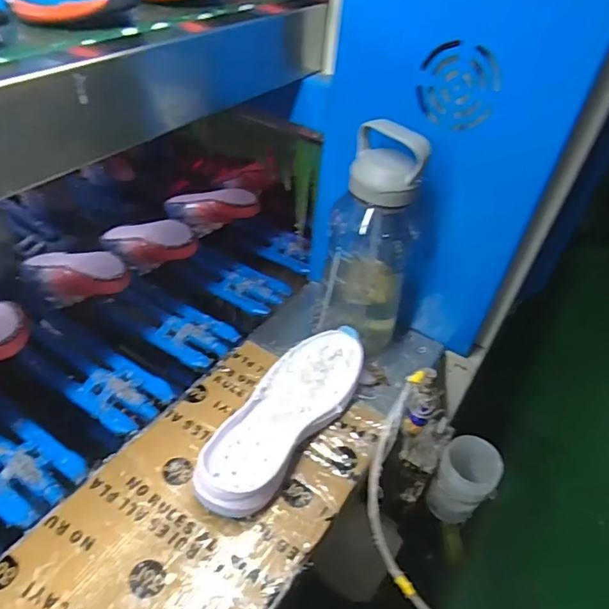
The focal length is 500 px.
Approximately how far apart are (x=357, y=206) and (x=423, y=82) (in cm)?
15.5

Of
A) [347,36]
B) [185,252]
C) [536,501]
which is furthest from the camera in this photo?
[536,501]

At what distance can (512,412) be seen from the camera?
1.815 m

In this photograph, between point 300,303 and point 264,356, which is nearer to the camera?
point 264,356

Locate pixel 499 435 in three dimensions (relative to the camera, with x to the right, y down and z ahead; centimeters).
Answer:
(72.9, 49.1, 185.9)

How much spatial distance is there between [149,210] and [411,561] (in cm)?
108.1

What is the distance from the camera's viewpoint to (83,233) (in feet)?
3.121

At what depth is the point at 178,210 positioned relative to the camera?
0.931 meters

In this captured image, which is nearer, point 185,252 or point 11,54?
point 11,54

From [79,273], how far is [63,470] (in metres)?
0.265

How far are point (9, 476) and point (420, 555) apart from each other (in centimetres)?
105.5

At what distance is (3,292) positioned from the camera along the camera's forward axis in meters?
0.811

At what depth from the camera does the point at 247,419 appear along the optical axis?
58.3 cm

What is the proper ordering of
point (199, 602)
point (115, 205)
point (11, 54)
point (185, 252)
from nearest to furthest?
point (11, 54) → point (199, 602) → point (185, 252) → point (115, 205)

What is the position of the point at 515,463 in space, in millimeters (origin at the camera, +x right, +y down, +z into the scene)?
(793, 599, 1867)

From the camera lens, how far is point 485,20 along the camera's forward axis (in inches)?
20.47

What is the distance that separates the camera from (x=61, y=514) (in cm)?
50.0

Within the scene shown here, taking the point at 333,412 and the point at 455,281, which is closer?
the point at 333,412

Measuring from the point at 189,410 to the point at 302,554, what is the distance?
0.217 m

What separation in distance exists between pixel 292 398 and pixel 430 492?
0.277m

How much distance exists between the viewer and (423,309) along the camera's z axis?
76.0 cm

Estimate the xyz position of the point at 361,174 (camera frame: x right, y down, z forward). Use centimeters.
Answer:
(6.4, -14.8, 56.9)

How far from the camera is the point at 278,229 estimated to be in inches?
39.33
